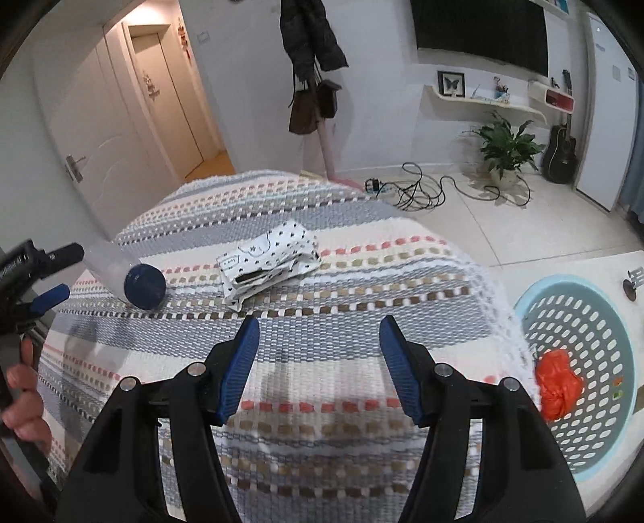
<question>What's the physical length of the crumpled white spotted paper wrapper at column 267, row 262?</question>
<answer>8.8 cm</answer>
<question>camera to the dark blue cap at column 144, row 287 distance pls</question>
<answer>17.0 cm</answer>
